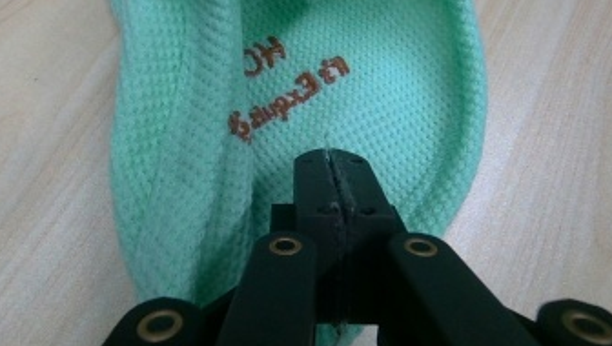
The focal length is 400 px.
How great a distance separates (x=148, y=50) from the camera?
9.4cm

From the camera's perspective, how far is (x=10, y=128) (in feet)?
0.356

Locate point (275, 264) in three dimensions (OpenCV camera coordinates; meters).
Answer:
(-0.005, 0.015, 0.067)

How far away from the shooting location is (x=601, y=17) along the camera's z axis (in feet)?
0.471

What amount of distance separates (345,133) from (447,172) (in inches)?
1.10

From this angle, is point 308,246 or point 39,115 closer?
point 308,246

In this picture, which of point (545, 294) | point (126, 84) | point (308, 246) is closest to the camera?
point (308, 246)

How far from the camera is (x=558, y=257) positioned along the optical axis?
0.120m

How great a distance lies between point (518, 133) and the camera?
0.128 meters

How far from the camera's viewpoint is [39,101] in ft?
0.365

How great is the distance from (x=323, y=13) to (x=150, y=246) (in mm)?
76

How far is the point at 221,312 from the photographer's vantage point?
6.4 cm

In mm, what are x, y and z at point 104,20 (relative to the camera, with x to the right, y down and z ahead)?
(-63, -48, 120)

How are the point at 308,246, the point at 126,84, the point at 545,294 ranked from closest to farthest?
the point at 308,246, the point at 126,84, the point at 545,294

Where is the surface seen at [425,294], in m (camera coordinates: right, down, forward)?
(0.018, 0.018, 0.061)

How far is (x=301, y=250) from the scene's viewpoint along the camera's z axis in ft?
0.232

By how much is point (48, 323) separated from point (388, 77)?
0.109 meters

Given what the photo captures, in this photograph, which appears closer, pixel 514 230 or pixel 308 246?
pixel 308 246

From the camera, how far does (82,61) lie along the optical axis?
0.379 feet

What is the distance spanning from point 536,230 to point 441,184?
0.043 m

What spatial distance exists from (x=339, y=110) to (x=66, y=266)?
82mm

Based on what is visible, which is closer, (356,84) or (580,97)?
(356,84)

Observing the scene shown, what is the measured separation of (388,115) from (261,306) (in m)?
0.064
